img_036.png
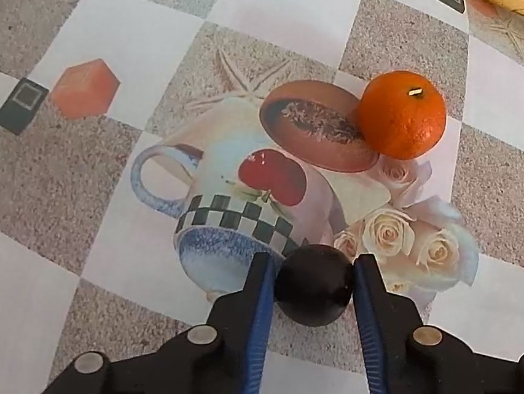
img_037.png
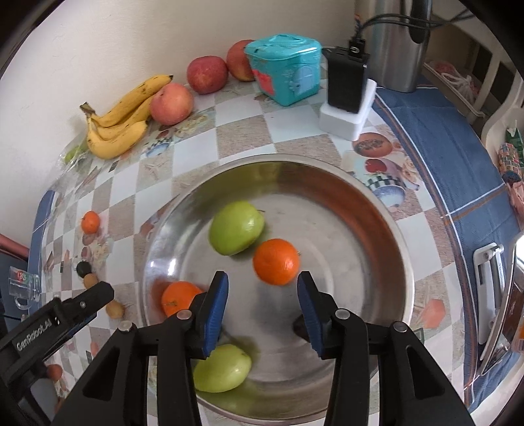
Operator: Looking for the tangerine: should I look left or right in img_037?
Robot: left
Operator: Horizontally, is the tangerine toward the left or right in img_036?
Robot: right
